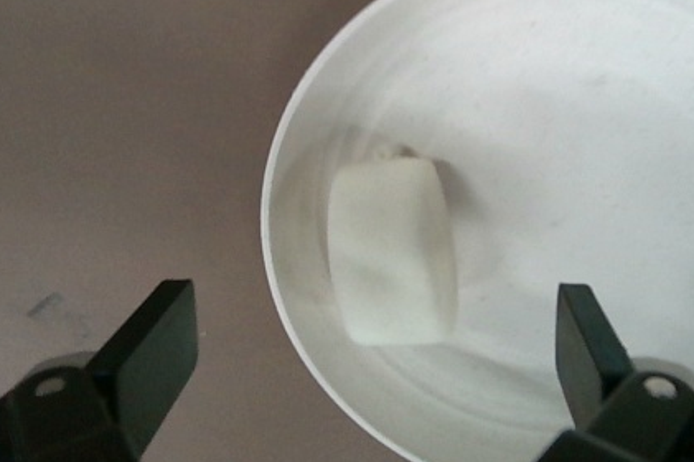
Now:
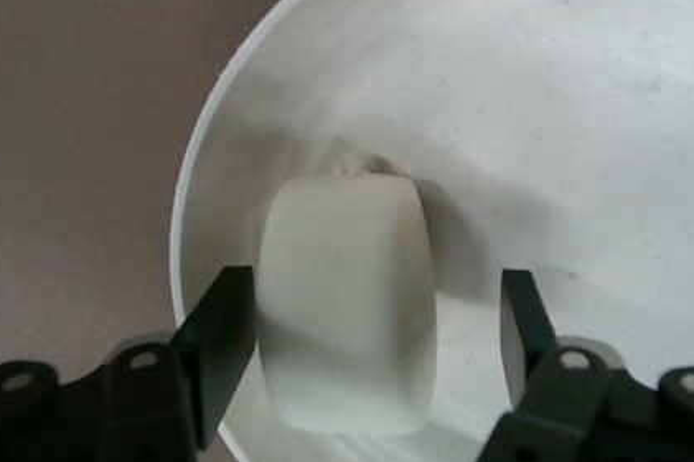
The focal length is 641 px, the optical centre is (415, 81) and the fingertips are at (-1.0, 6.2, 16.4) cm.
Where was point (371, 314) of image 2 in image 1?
[408, 253]
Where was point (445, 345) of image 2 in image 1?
[464, 283]
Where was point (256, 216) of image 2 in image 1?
[318, 193]
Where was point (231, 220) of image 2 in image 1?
[303, 197]
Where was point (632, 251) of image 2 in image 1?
[596, 203]
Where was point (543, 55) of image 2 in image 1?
[519, 63]
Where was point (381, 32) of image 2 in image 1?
[403, 54]
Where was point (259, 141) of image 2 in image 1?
[319, 139]
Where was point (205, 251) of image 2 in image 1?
[286, 220]
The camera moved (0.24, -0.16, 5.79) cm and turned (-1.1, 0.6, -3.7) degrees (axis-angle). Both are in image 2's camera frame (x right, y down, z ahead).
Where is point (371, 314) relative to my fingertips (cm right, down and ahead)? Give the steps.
Same point in image 1: (408, 253)
Lens distortion: small
Corrected for the turn = (408, 253) rotated by (1.1, -0.6, 3.7) degrees = (391, 239)
Shift in y = 239 - 314 = -75 px
Pixels from centre = 239 - 81 = 158 px
Depth = (focal length * move down - pixels from centre * move ahead) / shift = (641 * (-0.16) - 158 * 5.79) / (-75) = (-102.56 - 914.82) / (-75) = -1017.38 / (-75) = 13.6 cm
Right of the camera = (x - centre x) * depth / focal length = (371 - 415) * 13.6 / 641 = -0.9 cm
Down from the camera = (y - centre y) * depth / focal length = (314 - 81) * 13.6 / 641 = 4.9 cm
From the fingertips = (right, down, depth) - fingertips = (-0.9, 4.9, 13.6) - (-1.0, 6.2, 16.4) = (0.1, -1.3, -2.8) cm
Between the fingers? maybe
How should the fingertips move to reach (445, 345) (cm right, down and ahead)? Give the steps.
Same point in image 1: (464, 283)
Lens distortion: small
Corrected for the turn = (464, 283) rotated by (1.1, -0.6, 3.7) degrees = (444, 272)
Shift in y = 272 - 345 = -73 px
Pixels from centre = 272 - 81 = 191 px
Depth = (focal length * move down - pixels from centre * move ahead) / shift = (641 * (-0.16) - 191 * 5.79) / (-73) = (-102.56 - 1105.89) / (-73) = -1208.45 / (-73) = 16.6 cm
Right of the camera = (x - centre x) * depth / focal length = (445 - 415) * 16.6 / 641 = 0.8 cm
Down from the camera = (y - centre y) * depth / focal length = (345 - 81) * 16.6 / 641 = 6.8 cm
From the fingertips = (right, down, depth) - fingertips = (0.8, 6.8, 16.6) - (-1.0, 6.2, 16.4) = (1.8, 0.6, 0.2) cm
Between the fingers? yes
